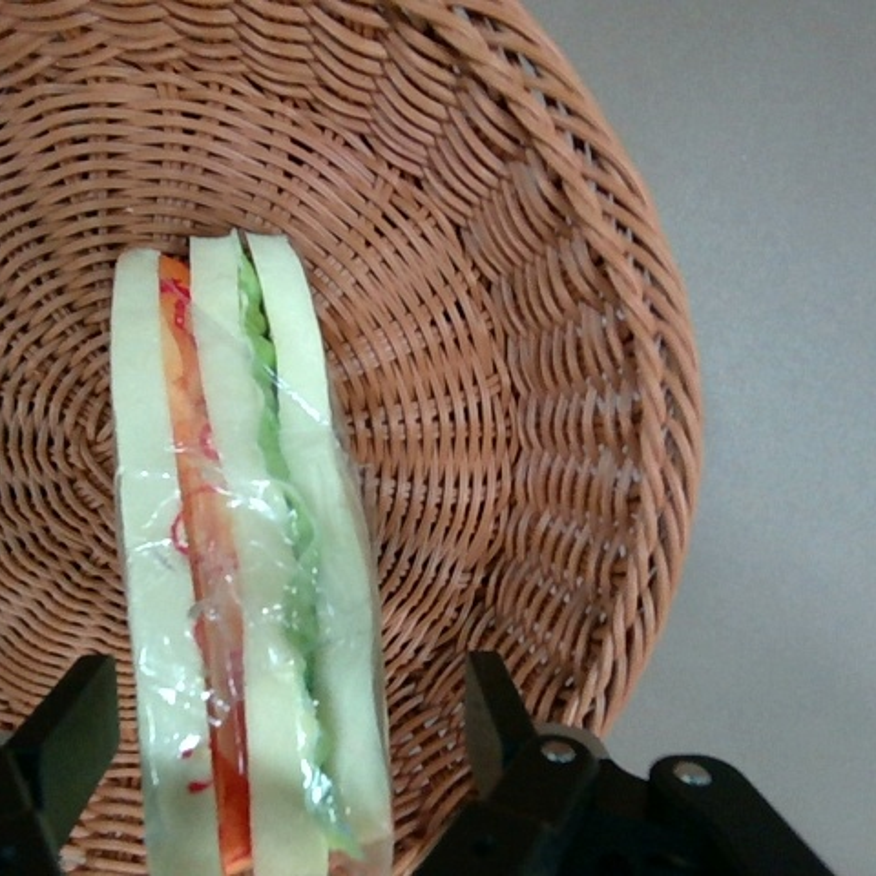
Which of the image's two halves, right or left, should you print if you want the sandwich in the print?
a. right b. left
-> b. left
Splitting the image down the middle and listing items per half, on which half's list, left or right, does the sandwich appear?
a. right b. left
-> b. left
